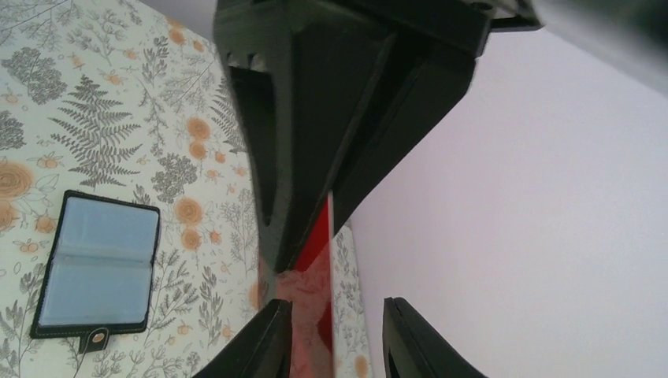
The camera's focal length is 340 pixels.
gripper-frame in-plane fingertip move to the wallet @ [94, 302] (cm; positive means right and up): -26.8, -19.1
